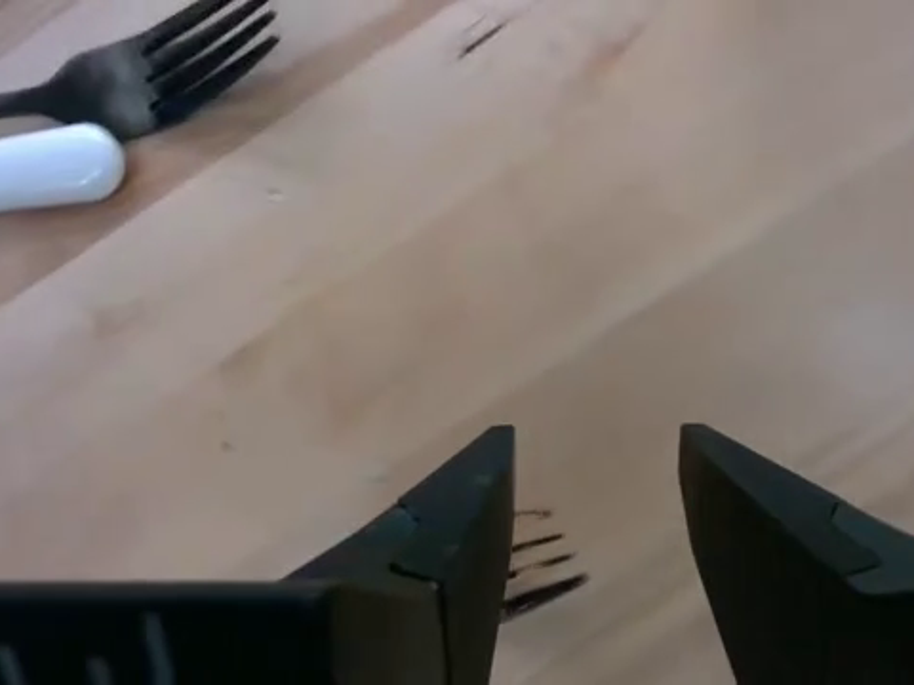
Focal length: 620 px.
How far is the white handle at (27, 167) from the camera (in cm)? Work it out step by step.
Physical size ~ 1.8 cm
Endpoints: (23, 133), (32, 209)
Size in pixels = sqrt((32 - 23)**2 + (209 - 133)**2) = 77 px
Distance = focal length * physical size / size in pixels = 620 * 1.8 / 77 = 14.5 cm
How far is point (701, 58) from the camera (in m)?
0.142
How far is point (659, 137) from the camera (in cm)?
14.2
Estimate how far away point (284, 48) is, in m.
0.151
